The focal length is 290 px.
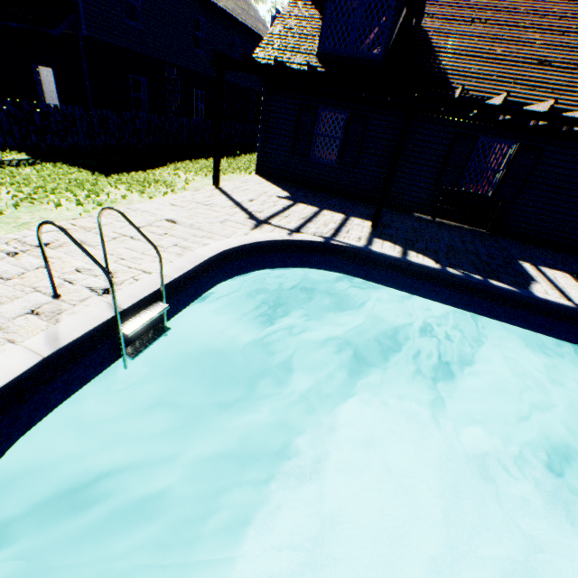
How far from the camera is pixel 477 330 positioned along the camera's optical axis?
6.07 meters

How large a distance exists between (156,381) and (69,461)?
116cm

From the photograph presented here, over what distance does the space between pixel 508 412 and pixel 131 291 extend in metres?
7.71

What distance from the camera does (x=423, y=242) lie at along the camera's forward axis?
24.0 ft

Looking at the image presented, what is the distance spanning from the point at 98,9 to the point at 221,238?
1342 cm

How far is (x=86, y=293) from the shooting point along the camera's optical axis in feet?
11.1

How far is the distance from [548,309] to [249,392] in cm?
589

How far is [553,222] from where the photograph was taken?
8875 millimetres

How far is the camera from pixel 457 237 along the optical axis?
27.0ft

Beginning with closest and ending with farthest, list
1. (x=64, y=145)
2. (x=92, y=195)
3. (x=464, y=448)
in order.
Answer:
(x=464, y=448), (x=92, y=195), (x=64, y=145)

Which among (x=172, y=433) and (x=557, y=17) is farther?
(x=557, y=17)

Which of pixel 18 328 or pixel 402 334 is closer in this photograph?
pixel 18 328

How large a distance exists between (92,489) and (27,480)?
50.7 inches

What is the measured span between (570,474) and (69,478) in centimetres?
766

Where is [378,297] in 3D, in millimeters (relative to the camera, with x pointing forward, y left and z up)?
(6504, -2022, -193)

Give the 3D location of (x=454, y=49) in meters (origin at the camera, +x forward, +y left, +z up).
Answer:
(8.86, -5.08, 7.35)

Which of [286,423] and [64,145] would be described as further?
[64,145]

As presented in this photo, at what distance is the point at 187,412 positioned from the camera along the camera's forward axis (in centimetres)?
504

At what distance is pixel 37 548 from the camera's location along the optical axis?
10.0 feet

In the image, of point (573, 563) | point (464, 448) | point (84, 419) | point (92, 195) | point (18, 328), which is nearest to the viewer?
point (18, 328)

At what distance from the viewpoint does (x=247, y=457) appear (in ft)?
15.0

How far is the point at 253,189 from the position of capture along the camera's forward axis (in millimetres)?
9172

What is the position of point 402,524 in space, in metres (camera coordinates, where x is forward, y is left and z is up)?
(4.12, -1.62, -3.36)
